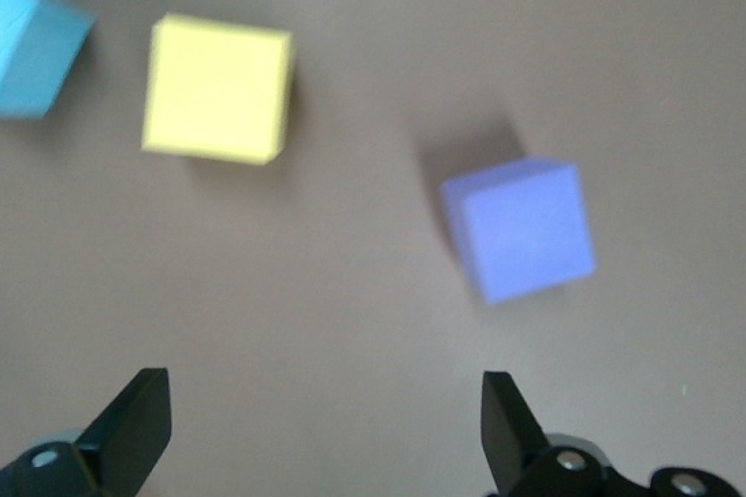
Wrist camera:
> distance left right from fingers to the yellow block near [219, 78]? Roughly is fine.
Left 6 centimetres.
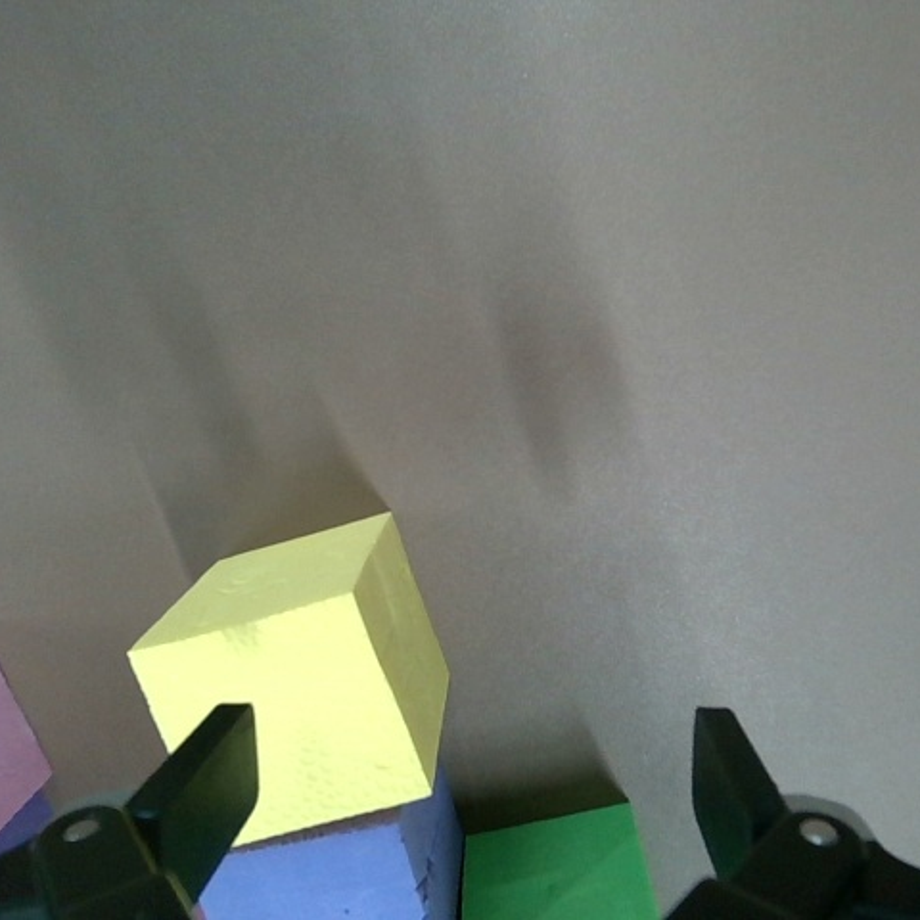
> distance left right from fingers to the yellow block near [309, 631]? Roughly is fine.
Left 4 centimetres.
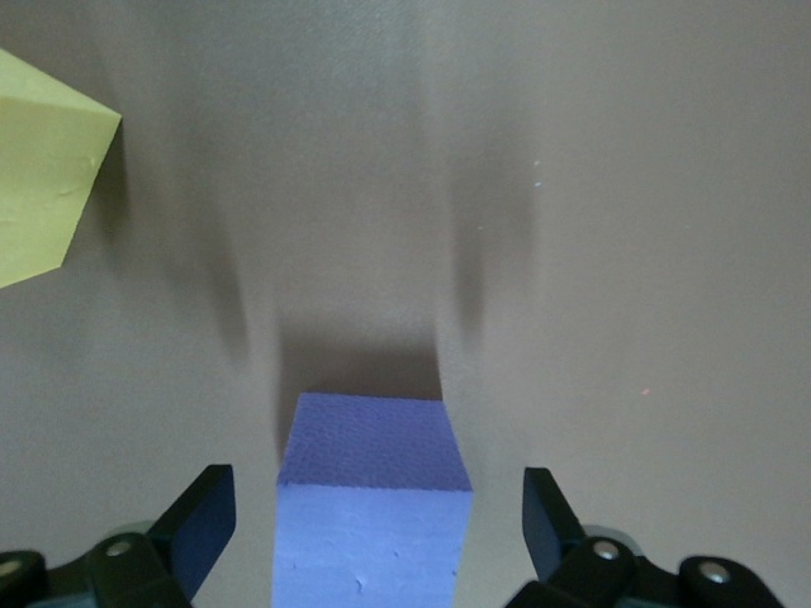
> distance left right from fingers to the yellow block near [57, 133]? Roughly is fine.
Left 9 centimetres.
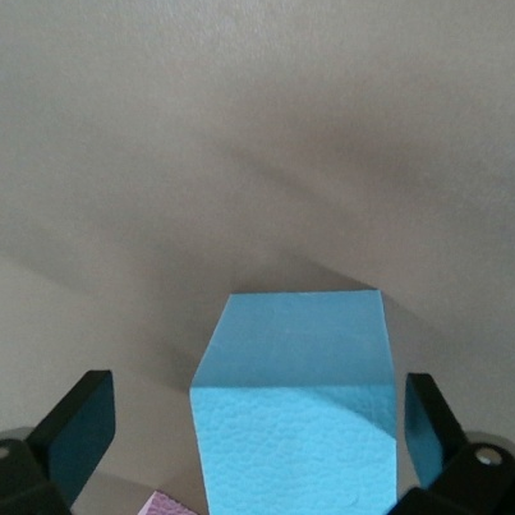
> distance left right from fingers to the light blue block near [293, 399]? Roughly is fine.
Right 1 centimetre.
